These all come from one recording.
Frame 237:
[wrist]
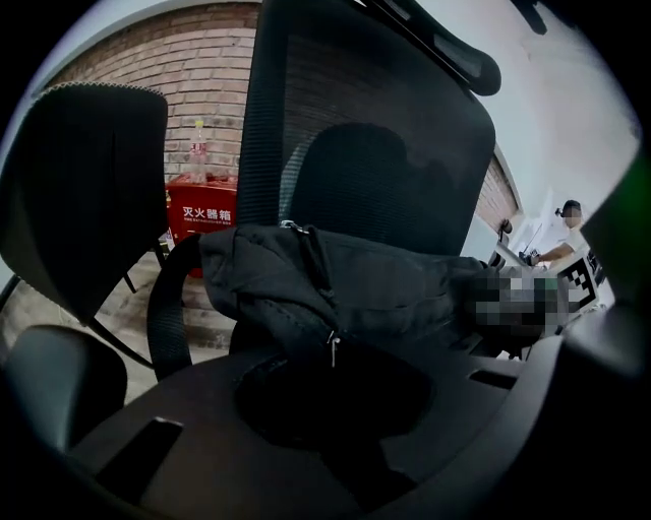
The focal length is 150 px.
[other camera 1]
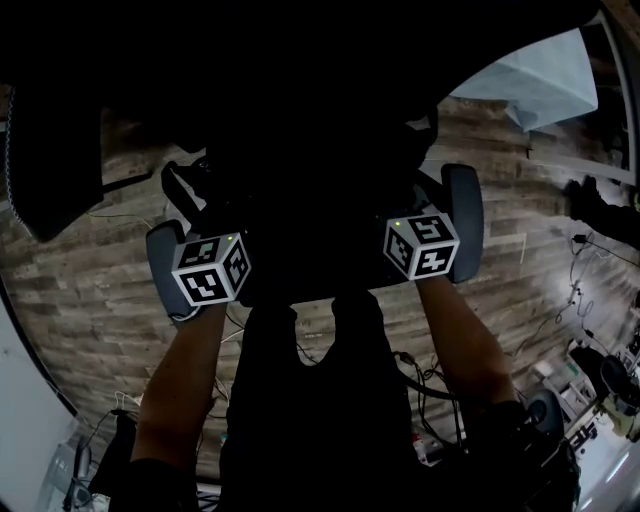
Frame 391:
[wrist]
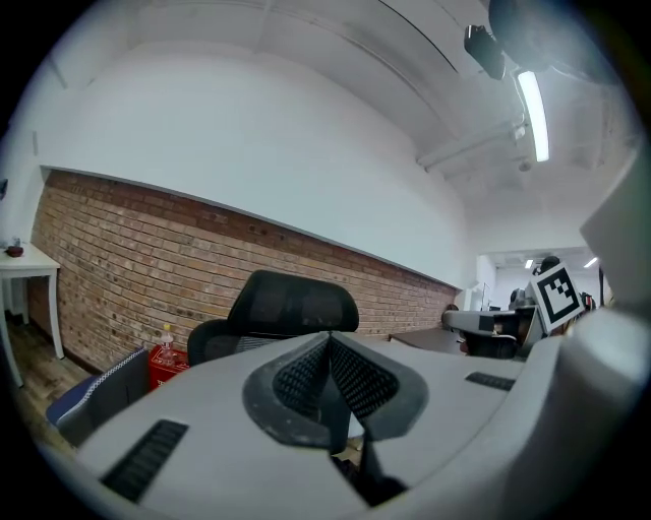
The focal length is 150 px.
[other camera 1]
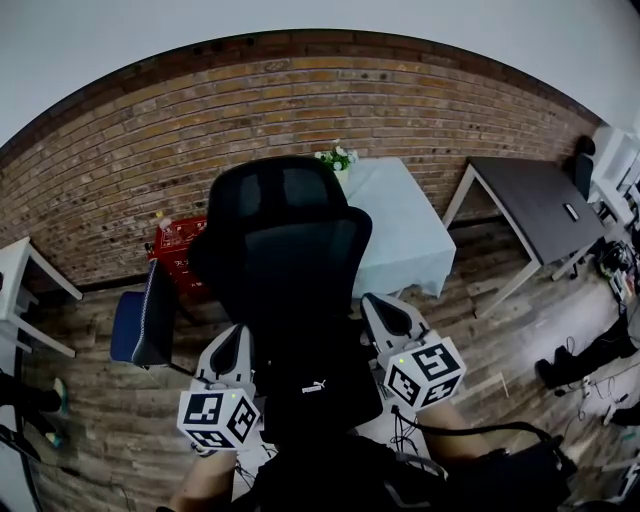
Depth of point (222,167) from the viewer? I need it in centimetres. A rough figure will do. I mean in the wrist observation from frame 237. That's 60 cm.
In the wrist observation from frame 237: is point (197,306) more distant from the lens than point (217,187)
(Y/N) Y
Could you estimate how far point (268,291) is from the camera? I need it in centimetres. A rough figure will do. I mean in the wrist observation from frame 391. I'd estimate 36 cm.
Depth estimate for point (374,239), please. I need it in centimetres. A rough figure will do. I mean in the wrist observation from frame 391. It's 111 cm away.
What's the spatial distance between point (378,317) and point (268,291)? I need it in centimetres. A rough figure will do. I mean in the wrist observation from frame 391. approx 120 cm
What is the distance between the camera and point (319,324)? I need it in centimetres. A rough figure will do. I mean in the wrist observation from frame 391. Somewhere near 41 cm.
